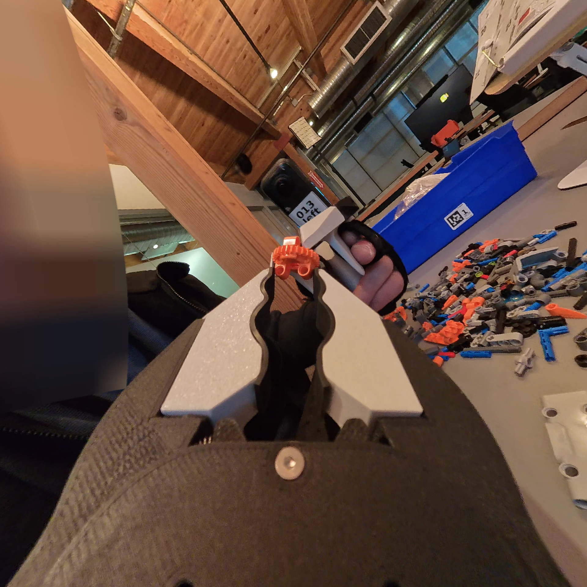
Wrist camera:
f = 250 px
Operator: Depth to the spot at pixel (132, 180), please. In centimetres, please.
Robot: approximately 281.2 cm
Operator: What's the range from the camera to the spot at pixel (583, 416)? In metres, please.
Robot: approximately 0.129 m
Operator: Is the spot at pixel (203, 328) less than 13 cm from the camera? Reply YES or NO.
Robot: YES
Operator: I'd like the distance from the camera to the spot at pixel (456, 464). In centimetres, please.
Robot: approximately 5.3 cm
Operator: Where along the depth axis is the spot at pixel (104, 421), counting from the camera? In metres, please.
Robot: approximately 0.060 m
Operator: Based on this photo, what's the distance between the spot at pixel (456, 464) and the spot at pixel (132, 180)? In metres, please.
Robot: approximately 3.587 m
